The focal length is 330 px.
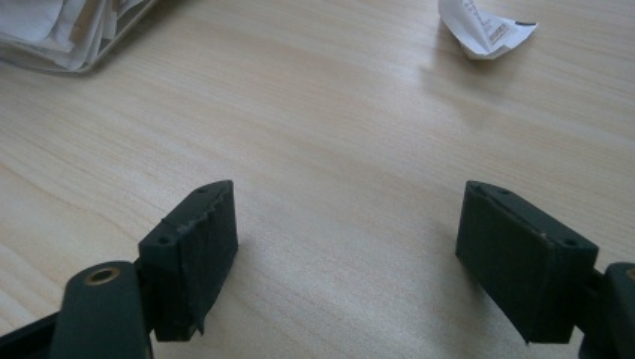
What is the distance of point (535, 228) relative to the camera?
2.54 inches

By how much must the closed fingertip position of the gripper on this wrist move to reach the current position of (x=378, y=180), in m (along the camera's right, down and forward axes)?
(0.014, -0.006, 0.009)

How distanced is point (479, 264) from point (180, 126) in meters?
0.119

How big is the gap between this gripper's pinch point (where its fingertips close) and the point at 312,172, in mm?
17

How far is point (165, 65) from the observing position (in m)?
0.157

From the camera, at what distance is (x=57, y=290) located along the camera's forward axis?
9.8 centimetres

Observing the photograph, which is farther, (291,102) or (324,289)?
(291,102)

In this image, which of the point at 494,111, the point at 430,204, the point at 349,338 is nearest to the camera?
the point at 349,338

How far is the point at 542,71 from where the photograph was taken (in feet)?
0.515

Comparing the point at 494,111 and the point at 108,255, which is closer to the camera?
the point at 108,255

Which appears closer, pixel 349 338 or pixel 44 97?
pixel 349 338

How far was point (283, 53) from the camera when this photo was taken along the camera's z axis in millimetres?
163

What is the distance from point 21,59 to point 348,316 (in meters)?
0.179

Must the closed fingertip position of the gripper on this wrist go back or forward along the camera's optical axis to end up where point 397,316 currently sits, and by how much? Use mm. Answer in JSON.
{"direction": "back", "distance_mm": 18}

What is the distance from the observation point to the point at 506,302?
0.072m

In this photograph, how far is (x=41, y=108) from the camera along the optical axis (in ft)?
0.461

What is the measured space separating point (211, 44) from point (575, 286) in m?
0.173

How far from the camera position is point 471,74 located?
0.508 ft

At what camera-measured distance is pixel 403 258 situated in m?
0.105

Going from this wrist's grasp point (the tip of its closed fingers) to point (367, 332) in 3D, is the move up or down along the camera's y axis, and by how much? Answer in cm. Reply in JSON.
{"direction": "down", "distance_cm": 3.7}

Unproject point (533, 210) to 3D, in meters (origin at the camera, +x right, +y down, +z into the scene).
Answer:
(0.048, 0.007, 0.072)

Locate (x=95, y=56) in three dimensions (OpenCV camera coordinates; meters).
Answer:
(-0.102, -0.057, 0.149)

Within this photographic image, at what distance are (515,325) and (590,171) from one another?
0.091 m

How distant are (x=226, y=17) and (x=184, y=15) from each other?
24 mm

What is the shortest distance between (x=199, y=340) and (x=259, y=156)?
0.066 metres

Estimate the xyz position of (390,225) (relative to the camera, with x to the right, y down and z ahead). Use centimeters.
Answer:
(2.5, 1.6, 11.1)

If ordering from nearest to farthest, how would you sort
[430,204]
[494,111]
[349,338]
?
[349,338]
[430,204]
[494,111]
